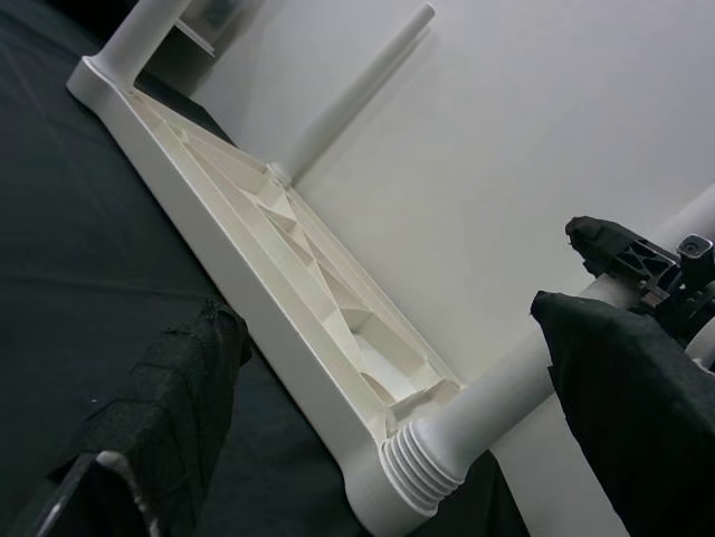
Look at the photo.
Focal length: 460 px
Compare the spot at pixel column 285, row 515 with the spot at pixel column 635, row 425: which one is closer to the camera?
Answer:
It looks like the spot at pixel column 635, row 425 is nearer.
What's the straight distance from the spot at pixel column 285, row 515 over to the spot at pixel column 635, row 425?
Answer:
Roughly 20.6 cm in a straight line.
depth check: the spot at pixel column 25, row 255 beyond the spot at pixel column 339, row 39? Write 1 for yes and 0 for no.
Answer:
0
Is it the case that the spot at pixel column 7, row 188 lies farther from the camera than the spot at pixel column 295, row 384? Write 1 for yes and 0 for no.
Answer:
0
Estimate how far from the lens the spot at pixel column 634, row 482 is.
Answer:
It's roughly 7.1 cm from the lens.
